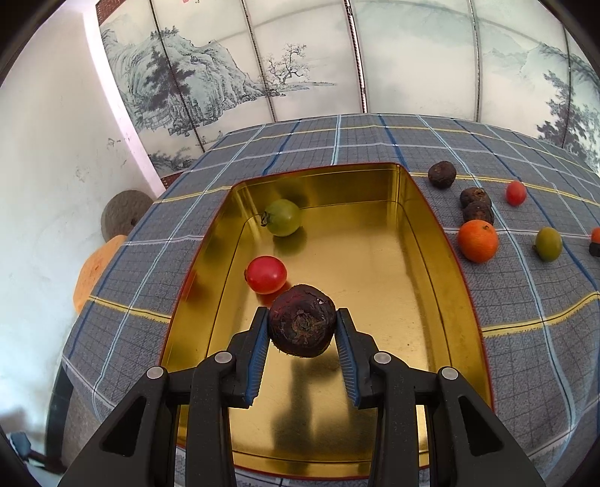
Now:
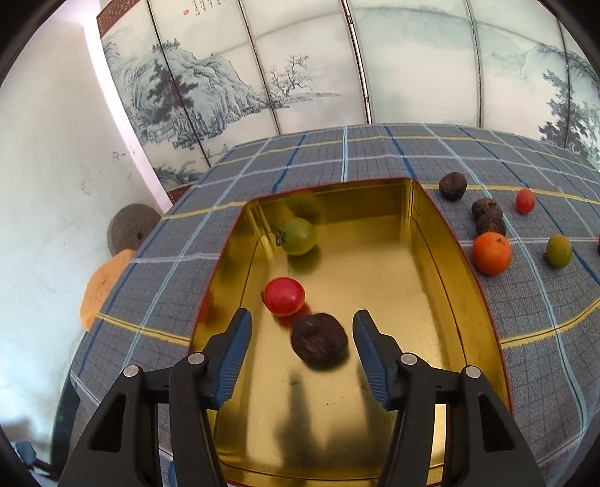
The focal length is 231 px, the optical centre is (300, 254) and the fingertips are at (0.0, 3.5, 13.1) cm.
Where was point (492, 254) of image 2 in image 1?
[478, 241]
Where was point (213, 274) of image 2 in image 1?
[197, 253]
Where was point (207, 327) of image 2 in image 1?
[191, 305]
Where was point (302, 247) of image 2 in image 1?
[287, 228]
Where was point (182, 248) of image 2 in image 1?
[172, 230]
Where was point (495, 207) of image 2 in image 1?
[484, 196]
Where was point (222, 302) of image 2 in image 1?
[206, 281]
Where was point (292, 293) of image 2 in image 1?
[274, 271]
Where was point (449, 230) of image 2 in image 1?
[433, 216]
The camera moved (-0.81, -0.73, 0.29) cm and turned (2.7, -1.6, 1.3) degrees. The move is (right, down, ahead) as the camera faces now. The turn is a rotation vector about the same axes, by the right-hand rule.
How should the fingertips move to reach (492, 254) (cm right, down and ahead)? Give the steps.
Match in image 1: (478, 241)
Lens distortion: too large to triangulate
Estimated depth ≈ 14.0 cm
Right of the camera ≈ 15.6 cm
Down from the camera ≈ 0.0 cm
Offset = (right, down, depth) - fingertips = (15.6, 0.0, 14.0) - (0.0, 3.5, 13.1) = (15.6, -3.5, 0.9) cm
Would closing now pinch that exact spot? no
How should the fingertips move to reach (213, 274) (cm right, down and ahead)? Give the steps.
Match in image 1: (197, 253)
Lens distortion: small
Corrected for the turn = (197, 253) rotated by (-2.7, 1.6, -1.3) degrees = (205, 266)
Disparity in x = 205 - 213 = -8 px, too small to triangulate
Estimated depth ≈ 16.2 cm
Right of the camera ≈ -6.4 cm
Down from the camera ≈ 1.5 cm
Offset = (right, down, depth) - fingertips = (-6.4, 1.5, 16.2) - (0.0, 3.5, 13.1) = (-6.4, -2.0, 3.1) cm
Would closing now pinch that exact spot? no
